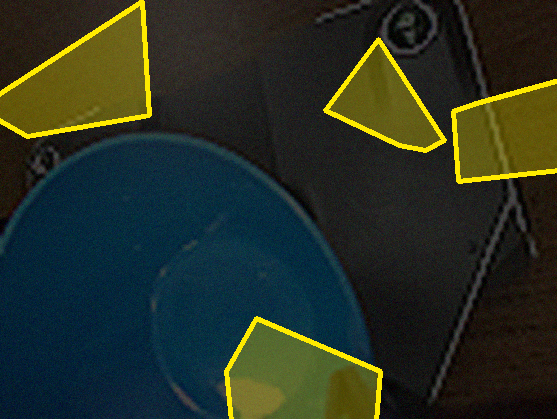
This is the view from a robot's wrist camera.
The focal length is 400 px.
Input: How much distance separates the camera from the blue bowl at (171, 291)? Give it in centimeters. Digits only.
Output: 20.5
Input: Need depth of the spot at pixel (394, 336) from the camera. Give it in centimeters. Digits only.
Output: 38.4
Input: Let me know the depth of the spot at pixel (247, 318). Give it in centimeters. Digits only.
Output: 18.9
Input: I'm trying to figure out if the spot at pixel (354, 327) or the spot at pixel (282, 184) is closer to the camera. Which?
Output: spot at pixel (354, 327)
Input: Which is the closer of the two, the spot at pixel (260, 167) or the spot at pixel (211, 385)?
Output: spot at pixel (211, 385)
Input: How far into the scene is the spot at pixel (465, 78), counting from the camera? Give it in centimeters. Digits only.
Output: 39.5
